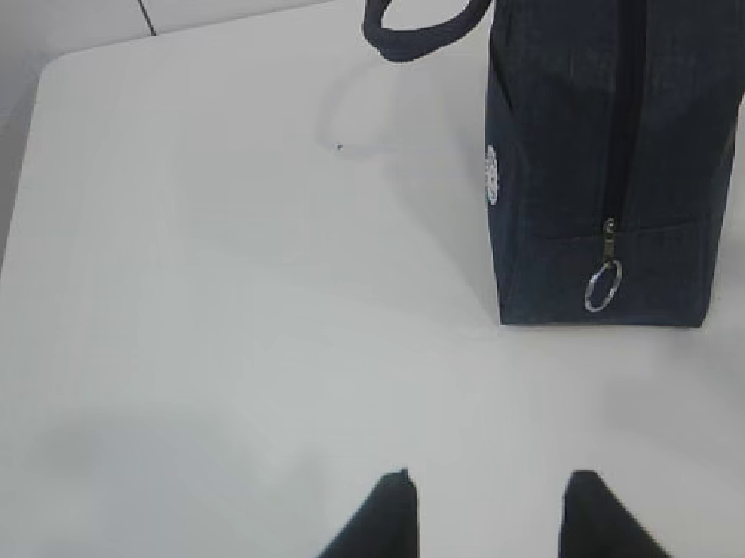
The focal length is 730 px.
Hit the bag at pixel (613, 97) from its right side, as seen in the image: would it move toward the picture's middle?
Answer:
yes
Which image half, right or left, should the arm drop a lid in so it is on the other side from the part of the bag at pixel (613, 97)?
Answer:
left
